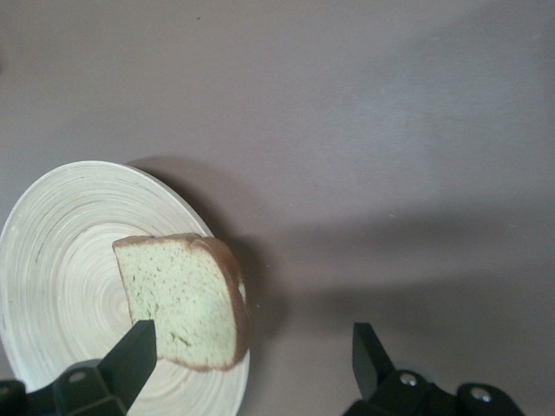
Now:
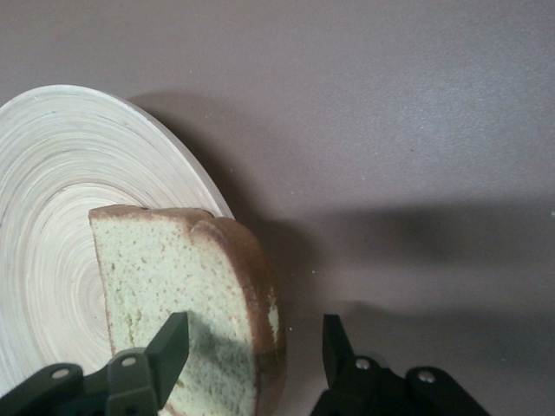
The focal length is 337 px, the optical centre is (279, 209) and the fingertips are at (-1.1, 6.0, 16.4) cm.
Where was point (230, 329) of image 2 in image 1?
[218, 299]
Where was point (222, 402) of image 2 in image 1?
[217, 345]
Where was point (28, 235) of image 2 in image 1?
[58, 266]
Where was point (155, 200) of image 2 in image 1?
[159, 230]
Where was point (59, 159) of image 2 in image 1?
[84, 208]
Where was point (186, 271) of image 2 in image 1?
[189, 271]
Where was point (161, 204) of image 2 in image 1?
[164, 232]
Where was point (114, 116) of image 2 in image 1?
[128, 179]
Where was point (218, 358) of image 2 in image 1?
[213, 318]
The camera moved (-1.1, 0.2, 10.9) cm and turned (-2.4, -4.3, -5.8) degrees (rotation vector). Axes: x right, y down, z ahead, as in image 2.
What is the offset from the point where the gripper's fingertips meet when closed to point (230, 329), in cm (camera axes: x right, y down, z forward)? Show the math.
In image 1: (218, 299)
Lens distortion: small
With the camera's turn undone = (218, 299) rotated by (2.4, 4.3, 5.8) degrees = (236, 278)
Shift in y = 278 - 329 = -51 px
Pixels from centre = 278 - 209 = 69 px
Depth = (focal length * move down - pixels from centre * move ahead) / shift = (337 * 0.2 - 69 * 10.9) / (-51) = (67.4 - 752.1) / (-51) = -684.7 / (-51) = 13.4 cm
Right of the camera = (x - centre x) * depth / focal length = (230 - 279) * 13.4 / 337 = -1.9 cm
Down from the camera = (y - centre y) * depth / focal length = (329 - 209) * 13.4 / 337 = 4.8 cm
Offset = (right, down, depth) - fingertips = (-1.9, 4.8, 13.4) - (-1.1, 6.0, 16.4) = (-0.8, -1.2, -3.0) cm
Between the fingers? maybe
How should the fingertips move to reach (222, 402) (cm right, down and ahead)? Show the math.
In image 1: (217, 345)
Lens distortion: small
With the camera's turn undone = (217, 345) rotated by (2.4, 4.3, 5.8) degrees = (231, 322)
Shift in y = 322 - 402 = -80 px
Pixels from centre = 322 - 209 = 113 px
Depth = (focal length * move down - pixels from centre * move ahead) / shift = (337 * 0.2 - 113 * 10.9) / (-80) = (67.4 - 1231.7) / (-80) = -1164.3 / (-80) = 14.6 cm
Right of the camera = (x - centre x) * depth / focal length = (222 - 279) * 14.6 / 337 = -2.5 cm
Down from the camera = (y - centre y) * depth / focal length = (402 - 209) * 14.6 / 337 = 8.4 cm
Offset = (right, down, depth) - fingertips = (-2.5, 8.4, 14.6) - (-1.1, 6.0, 16.4) = (-1.4, 2.4, -1.8) cm
Between the fingers? no
